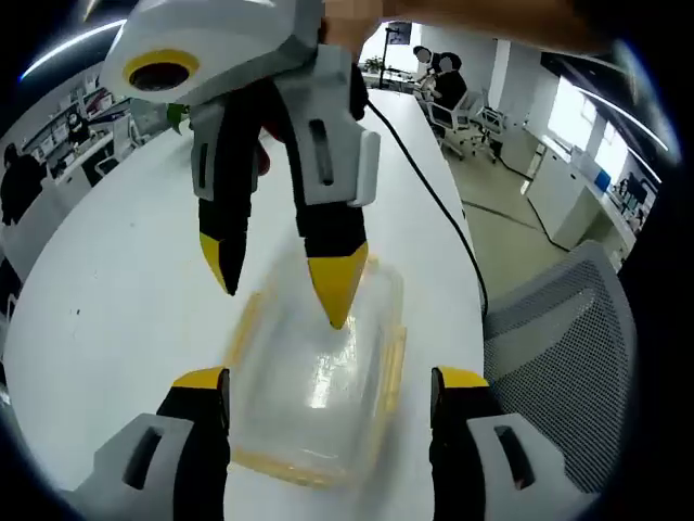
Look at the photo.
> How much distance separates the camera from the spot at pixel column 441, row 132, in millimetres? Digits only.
2357
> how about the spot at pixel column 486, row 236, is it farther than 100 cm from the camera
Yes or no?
yes
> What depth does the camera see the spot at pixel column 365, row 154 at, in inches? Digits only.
2.9
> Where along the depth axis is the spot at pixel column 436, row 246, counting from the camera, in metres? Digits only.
0.307
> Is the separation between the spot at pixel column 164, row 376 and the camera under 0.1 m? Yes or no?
no
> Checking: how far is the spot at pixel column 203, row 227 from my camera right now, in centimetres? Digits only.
13.2
